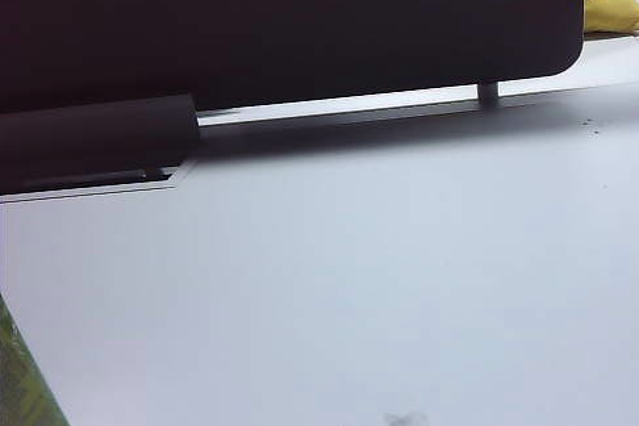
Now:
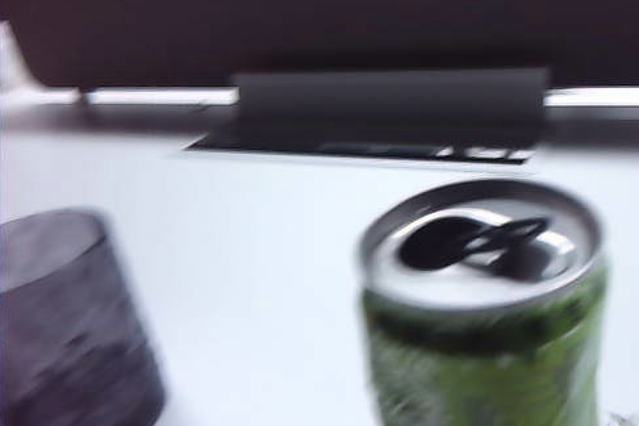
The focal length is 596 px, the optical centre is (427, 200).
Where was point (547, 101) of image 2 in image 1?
[200, 122]
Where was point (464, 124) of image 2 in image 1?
[127, 149]
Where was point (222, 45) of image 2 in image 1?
out of view
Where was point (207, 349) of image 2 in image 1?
out of view
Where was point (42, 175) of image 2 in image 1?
out of view
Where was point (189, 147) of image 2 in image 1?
out of view
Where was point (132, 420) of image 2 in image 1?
out of view
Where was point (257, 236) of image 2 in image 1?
out of view
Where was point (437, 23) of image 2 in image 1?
[84, 60]
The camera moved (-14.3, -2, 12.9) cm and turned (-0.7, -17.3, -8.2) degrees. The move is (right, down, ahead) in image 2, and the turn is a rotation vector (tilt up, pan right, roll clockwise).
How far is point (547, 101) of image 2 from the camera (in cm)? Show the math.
In image 1: (200, 122)
Lens distortion: small
Corrected for the turn = (200, 122) rotated by (0.7, 17.3, 8.2) degrees = (402, 102)
Disparity in x = 402 - 547 = -145 px
Pixels from centre = 402 - 427 = -25 px
Depth = (focal length * move right - pixels from centre * move ahead) / disparity = (596 * (-14.3) - (-25) * 12.9) / (-145) = (-8522.8 - (-322.5)) / (-145) = -8200.3 / (-145) = 56.6 cm
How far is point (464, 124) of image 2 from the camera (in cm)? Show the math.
In image 1: (127, 149)
Lens distortion: small
Corrected for the turn = (127, 149) rotated by (0.7, 17.3, 8.2) degrees = (337, 120)
Disparity in x = 337 - 464 = -127 px
Pixels from centre = 337 - 427 = -90 px
Depth = (focal length * move right - pixels from centre * move ahead) / disparity = (596 * (-14.3) - (-90) * 12.9) / (-127) = (-8522.8 - (-1161)) / (-127) = -7361.8 / (-127) = 58.0 cm
